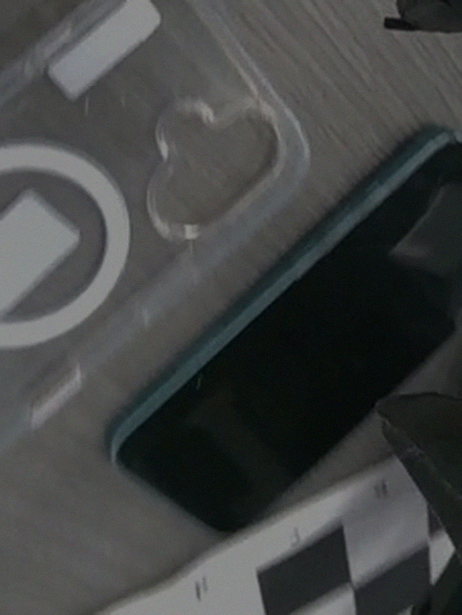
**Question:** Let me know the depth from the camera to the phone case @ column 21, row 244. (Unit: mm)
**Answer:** From where the picture was taken, the phone case @ column 21, row 244 is about 233 millimetres away.

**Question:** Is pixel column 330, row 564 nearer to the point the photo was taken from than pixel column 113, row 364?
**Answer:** nope

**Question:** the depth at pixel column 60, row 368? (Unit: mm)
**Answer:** Looking through the camera, pixel column 60, row 368 is about 256 millimetres away.

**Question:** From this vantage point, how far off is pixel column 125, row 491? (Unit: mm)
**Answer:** The z-distance from the camera to pixel column 125, row 491 is 289 millimetres.

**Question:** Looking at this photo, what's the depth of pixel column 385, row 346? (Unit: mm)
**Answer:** In camera coordinates, pixel column 385, row 346 has a depth of 301 millimetres.

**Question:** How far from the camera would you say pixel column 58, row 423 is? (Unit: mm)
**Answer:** The camera sees pixel column 58, row 423 at a depth of 265 millimetres.

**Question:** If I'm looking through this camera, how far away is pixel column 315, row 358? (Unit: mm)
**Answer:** Measured from the camera, pixel column 315, row 358 is 290 millimetres away.

